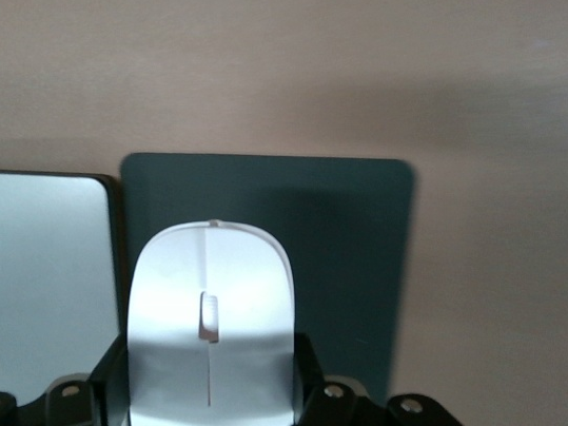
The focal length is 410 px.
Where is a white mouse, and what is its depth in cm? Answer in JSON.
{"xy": [210, 320], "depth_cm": 13.3}
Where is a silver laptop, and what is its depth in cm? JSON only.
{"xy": [6, 274], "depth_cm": 25.3}
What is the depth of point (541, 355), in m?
0.223
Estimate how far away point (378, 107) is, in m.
0.203
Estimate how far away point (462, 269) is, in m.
0.218
